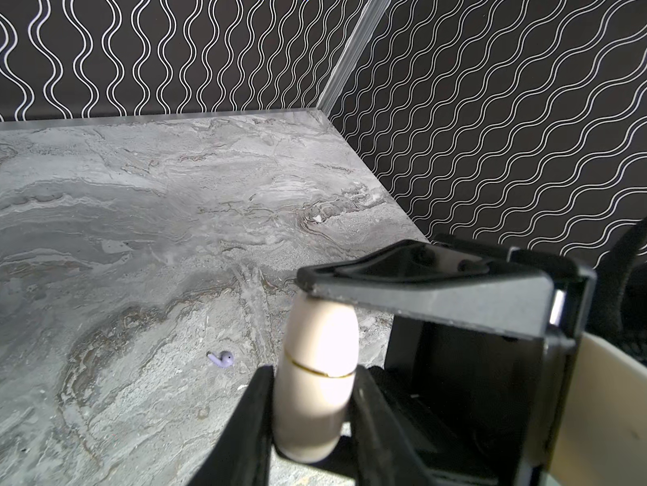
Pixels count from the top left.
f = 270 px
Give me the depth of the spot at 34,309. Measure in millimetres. Approx. 293 mm.
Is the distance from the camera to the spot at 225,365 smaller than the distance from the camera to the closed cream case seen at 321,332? Nope.
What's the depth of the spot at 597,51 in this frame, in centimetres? Approx. 47.7 cm.
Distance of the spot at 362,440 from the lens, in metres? Approx. 0.071 m.
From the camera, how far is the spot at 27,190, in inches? Approx. 13.4 in.
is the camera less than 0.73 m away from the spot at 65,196 Yep.
